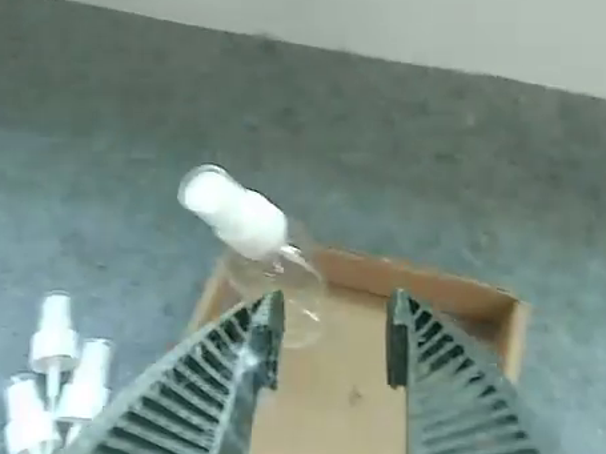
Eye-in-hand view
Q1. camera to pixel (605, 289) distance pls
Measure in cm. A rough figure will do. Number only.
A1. 31

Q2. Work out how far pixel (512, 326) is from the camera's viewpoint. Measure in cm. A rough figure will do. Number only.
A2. 27

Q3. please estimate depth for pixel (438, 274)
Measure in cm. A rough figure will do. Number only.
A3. 29

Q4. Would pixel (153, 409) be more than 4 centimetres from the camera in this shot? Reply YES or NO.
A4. YES

